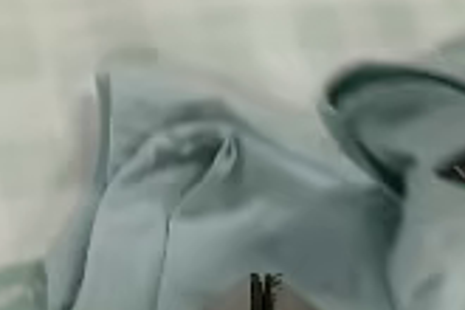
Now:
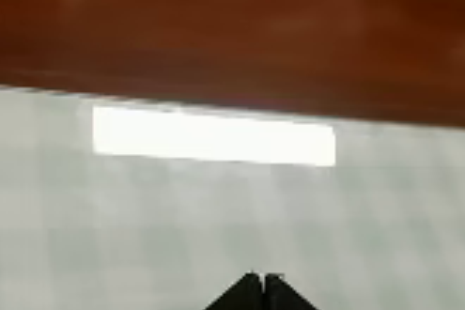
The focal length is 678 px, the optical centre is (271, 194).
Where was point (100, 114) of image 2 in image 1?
out of view
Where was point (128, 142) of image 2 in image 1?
out of view
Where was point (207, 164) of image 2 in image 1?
out of view
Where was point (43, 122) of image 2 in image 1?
out of view
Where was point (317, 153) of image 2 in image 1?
out of view
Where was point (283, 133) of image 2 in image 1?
out of view
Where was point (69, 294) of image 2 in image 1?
out of view
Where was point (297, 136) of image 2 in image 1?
out of view
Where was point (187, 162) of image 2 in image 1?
out of view
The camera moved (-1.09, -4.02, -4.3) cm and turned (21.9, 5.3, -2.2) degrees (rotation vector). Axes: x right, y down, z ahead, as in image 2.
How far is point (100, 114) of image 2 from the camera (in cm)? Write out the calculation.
Match in image 1: out of view, so can't triangulate
Estimated depth: about 60.4 cm
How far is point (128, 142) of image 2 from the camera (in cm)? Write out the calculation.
Match in image 1: out of view, so can't triangulate
Estimated depth: about 60.6 cm
